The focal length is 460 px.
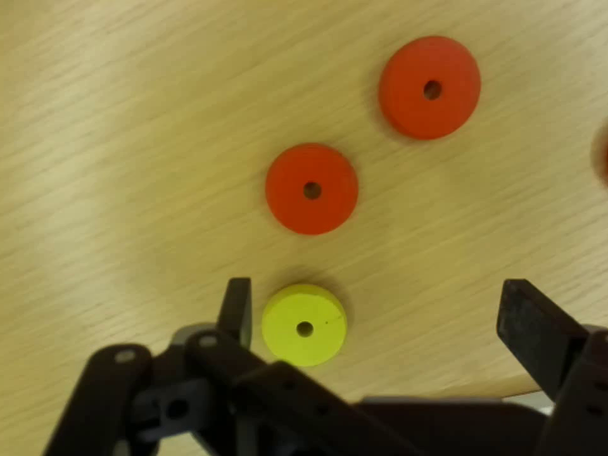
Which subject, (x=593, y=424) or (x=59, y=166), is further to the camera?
(x=59, y=166)

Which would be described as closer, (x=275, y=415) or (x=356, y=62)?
(x=275, y=415)

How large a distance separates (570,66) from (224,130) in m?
0.136

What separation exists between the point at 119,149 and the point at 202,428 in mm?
119

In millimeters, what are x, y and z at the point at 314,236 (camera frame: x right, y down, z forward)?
(4, 4, 198)

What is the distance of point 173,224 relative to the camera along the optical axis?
0.639 ft

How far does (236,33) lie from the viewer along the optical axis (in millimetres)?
176

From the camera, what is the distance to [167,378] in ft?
0.357

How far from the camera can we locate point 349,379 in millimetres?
217

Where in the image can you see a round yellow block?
(305, 346)

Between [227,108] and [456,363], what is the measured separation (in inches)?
6.02

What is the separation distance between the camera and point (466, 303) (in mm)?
209

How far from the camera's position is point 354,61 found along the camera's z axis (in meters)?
0.180

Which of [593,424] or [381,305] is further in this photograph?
[381,305]

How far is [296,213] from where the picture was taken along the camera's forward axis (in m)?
0.183

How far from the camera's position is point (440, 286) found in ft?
0.676

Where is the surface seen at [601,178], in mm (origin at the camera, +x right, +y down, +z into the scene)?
(122, -20, 195)

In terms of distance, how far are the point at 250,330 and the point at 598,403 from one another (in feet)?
0.294
